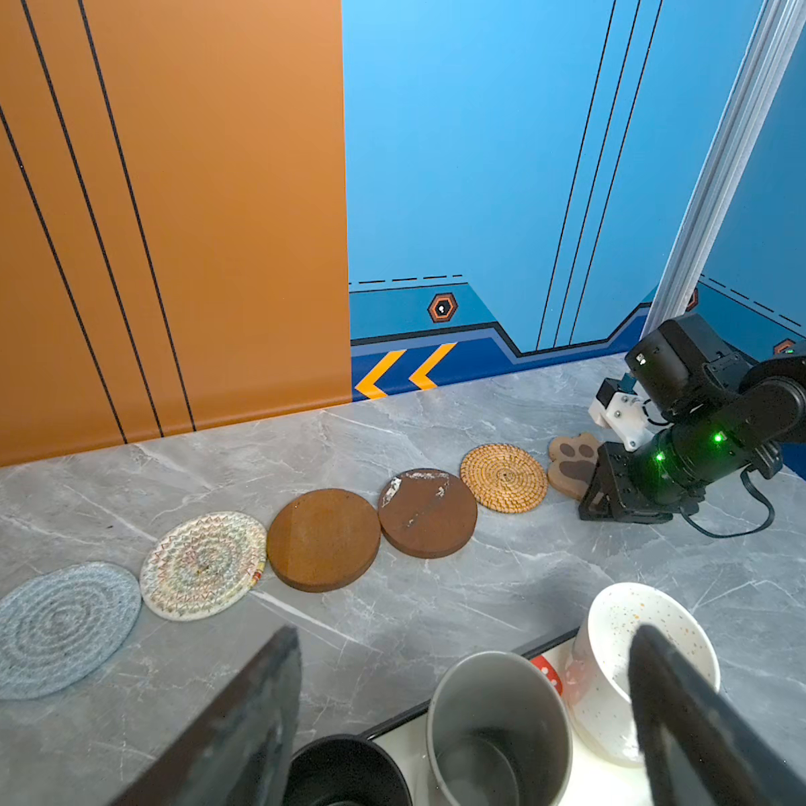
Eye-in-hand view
dist the black cup at <346, 770> to the matte brown wooden disc at <324, 535>	21 cm.
width across the matte brown wooden disc at <324, 535>	11 cm.
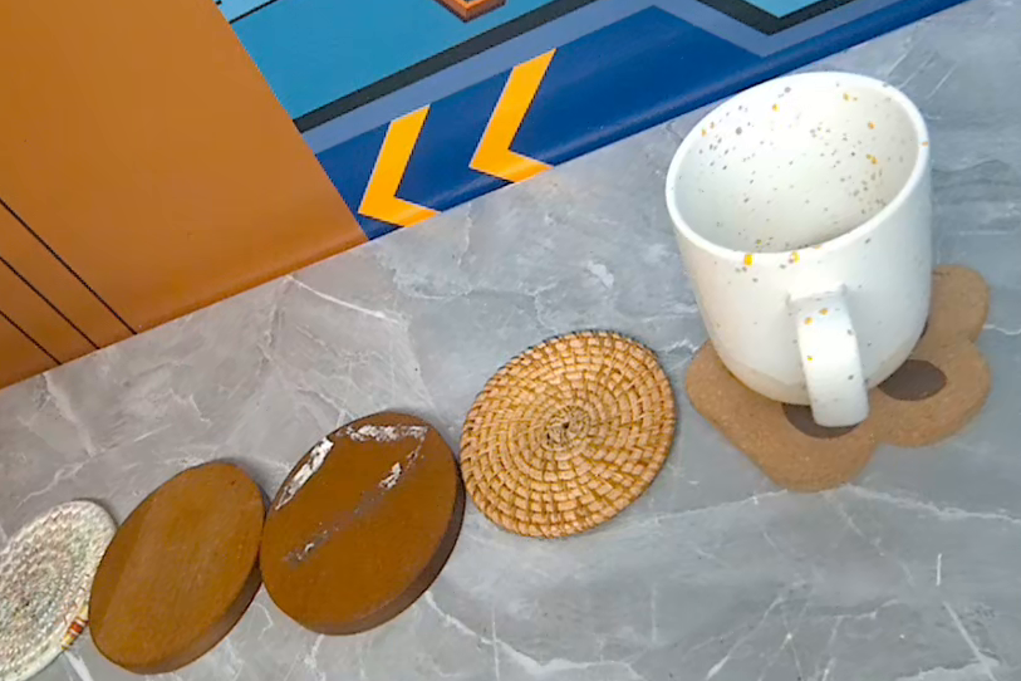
dist the speckled mug at <798, 177> to the paw-shaped coaster at <931, 392>	10 cm.
width across the speckled mug at <798, 177>	8 cm.
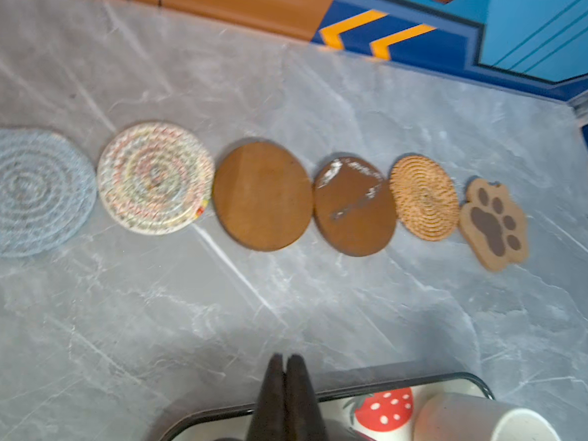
dist the matte brown wooden disc at <260, 186> to the paw coaster at <493, 223>	33 cm.
